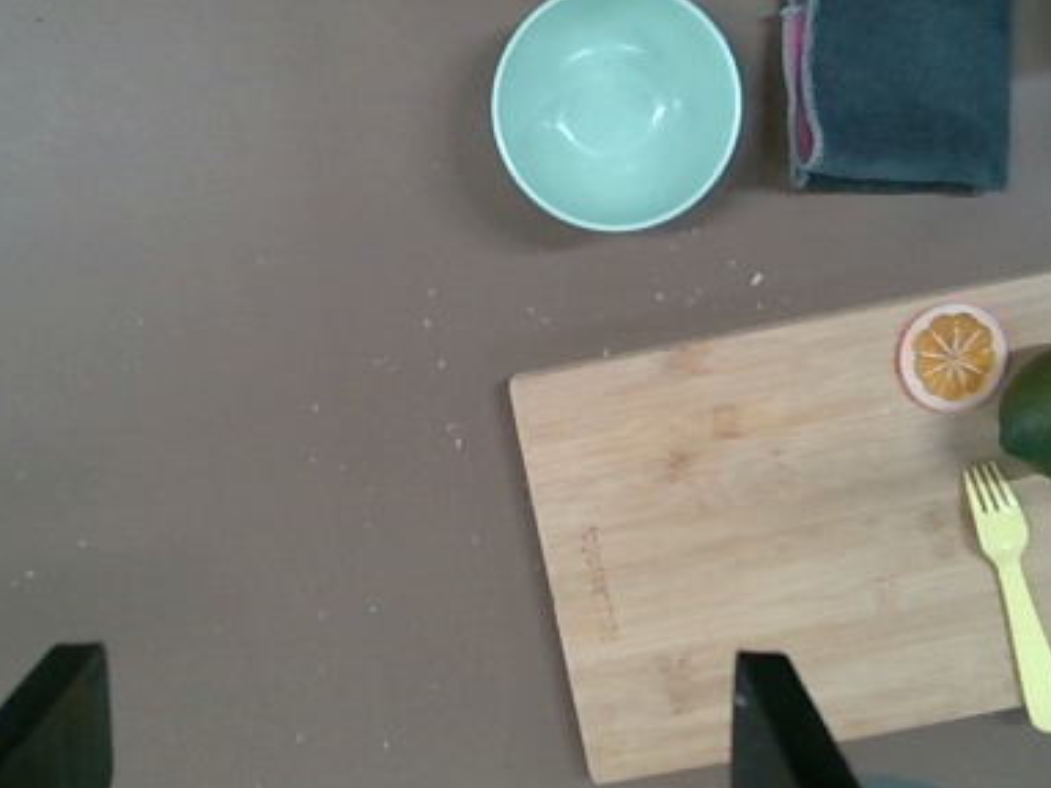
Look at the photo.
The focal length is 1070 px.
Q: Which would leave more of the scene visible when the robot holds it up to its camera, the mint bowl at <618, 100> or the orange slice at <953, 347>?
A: The orange slice.
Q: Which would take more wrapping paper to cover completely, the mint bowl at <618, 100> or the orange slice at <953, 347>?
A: The mint bowl.
